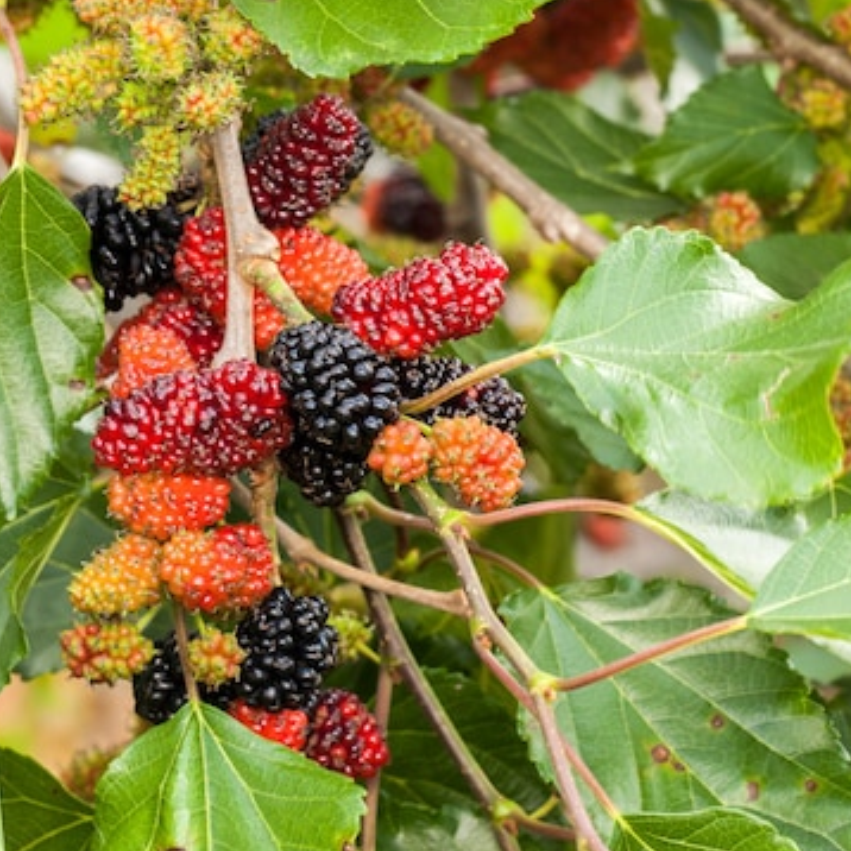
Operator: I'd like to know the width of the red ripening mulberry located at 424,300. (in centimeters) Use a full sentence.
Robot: To grasp the red ripening mulberry located at 424,300, the gripper must open about 1.2 cm.
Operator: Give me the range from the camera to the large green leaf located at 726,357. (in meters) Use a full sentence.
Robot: The depth of the large green leaf located at 726,357 is 0.323 m.
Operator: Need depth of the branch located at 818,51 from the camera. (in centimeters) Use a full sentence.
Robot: The depth of the branch located at 818,51 is 45.6 cm.
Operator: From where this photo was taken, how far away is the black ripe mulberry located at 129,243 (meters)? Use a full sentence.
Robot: The black ripe mulberry located at 129,243 appears at a camera distance of 0.358 m.
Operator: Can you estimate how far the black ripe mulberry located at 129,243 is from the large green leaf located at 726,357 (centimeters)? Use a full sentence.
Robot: The direct distance between the large green leaf located at 726,357 and the black ripe mulberry located at 129,243 works out to 9.3 cm.
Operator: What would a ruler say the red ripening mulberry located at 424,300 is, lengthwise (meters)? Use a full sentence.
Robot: The length of the red ripening mulberry located at 424,300 is about 0.024 m.
